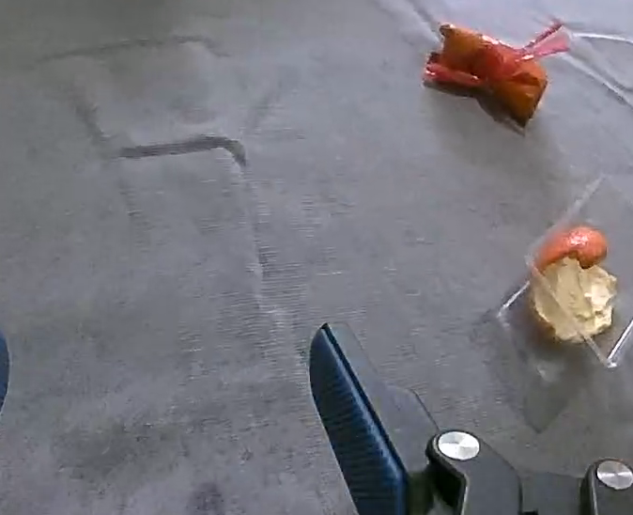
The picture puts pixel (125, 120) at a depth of 235mm.
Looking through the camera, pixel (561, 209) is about 283mm away.
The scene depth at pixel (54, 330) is 182mm.
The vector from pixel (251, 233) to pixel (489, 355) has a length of 110mm.
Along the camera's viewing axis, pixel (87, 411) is 172mm out.
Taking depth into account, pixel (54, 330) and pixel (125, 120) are 101mm apart.
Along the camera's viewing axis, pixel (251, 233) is 225mm out.
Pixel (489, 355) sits 228mm from the camera.
